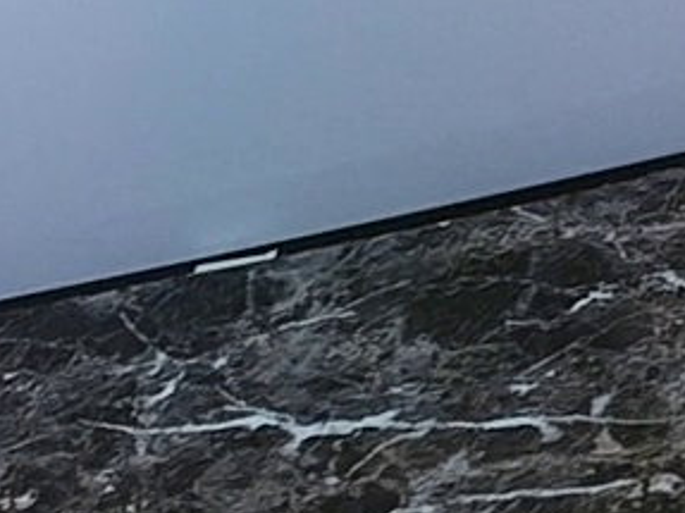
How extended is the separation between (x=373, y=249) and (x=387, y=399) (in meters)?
0.120

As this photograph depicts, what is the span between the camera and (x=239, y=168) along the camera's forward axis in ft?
1.755

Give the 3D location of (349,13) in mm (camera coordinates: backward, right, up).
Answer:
(-463, 4, 142)

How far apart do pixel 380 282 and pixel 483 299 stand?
2.67 inches

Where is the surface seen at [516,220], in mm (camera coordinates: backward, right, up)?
(-503, 109, 22)

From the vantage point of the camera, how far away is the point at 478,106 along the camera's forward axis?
1.661 feet

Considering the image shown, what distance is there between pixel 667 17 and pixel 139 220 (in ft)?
1.242

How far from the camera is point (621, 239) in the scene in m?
0.466

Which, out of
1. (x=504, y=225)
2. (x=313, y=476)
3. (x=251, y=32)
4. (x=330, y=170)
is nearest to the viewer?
(x=313, y=476)

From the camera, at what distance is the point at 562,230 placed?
0.485 meters

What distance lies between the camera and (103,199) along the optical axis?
0.552 m

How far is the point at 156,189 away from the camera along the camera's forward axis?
54.7cm

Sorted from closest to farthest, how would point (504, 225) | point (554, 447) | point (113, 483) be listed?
point (554, 447)
point (113, 483)
point (504, 225)

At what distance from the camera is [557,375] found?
412 millimetres

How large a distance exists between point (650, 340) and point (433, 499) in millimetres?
142

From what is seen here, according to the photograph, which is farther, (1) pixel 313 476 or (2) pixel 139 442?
(2) pixel 139 442

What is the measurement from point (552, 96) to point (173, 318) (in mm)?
283

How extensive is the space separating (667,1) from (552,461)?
28.4 centimetres

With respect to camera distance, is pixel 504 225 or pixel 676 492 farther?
pixel 504 225

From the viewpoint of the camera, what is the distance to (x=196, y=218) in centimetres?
56.3

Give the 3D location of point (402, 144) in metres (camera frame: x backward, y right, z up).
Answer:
(-0.525, 0.039, 0.072)

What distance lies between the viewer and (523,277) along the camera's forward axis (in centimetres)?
46.9

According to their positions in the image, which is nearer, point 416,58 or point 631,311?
point 631,311
